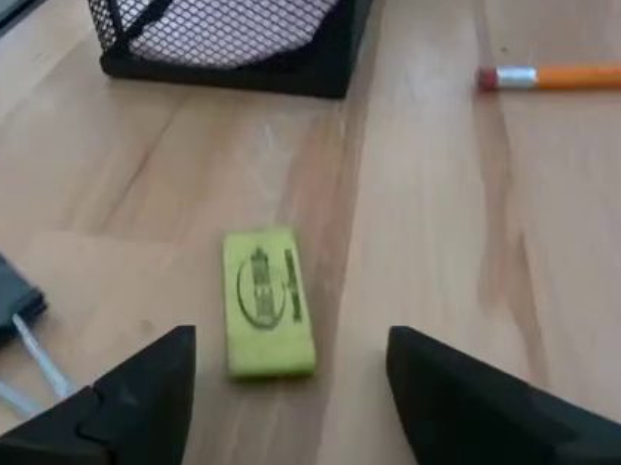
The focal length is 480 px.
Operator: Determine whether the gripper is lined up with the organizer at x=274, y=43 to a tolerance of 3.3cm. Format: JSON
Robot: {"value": false}
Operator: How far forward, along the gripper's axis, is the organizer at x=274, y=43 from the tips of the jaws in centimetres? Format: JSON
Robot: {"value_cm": 9.9}
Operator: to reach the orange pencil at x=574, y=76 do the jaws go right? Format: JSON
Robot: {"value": true}
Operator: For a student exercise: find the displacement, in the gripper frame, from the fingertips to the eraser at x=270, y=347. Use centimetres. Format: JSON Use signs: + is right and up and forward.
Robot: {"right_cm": -0.5, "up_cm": -0.3, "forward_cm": 0.4}
